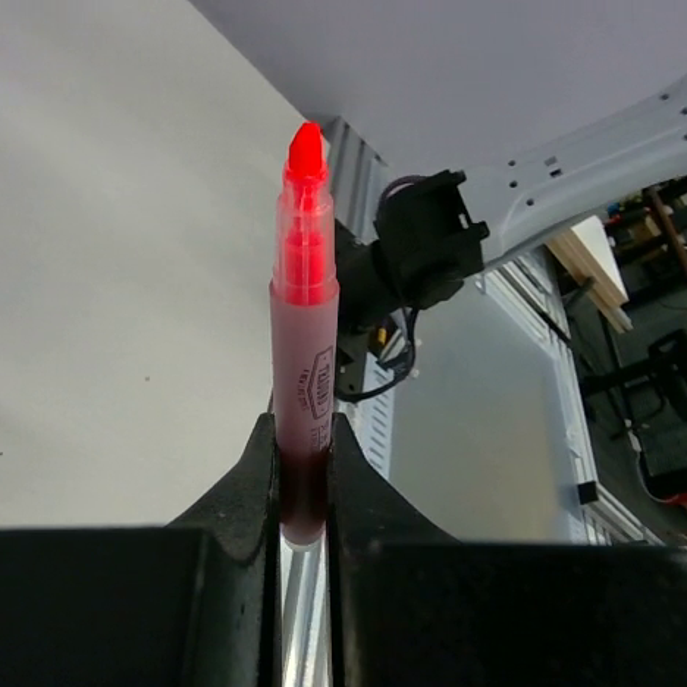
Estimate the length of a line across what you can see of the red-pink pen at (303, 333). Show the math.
True span ≈ 1.1 cm
Endpoints: (272, 333), (335, 333)
Apparent span = 335 - 272 = 63 px
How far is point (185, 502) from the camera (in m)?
0.339
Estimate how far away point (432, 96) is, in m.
0.691
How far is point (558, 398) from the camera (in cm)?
88.0
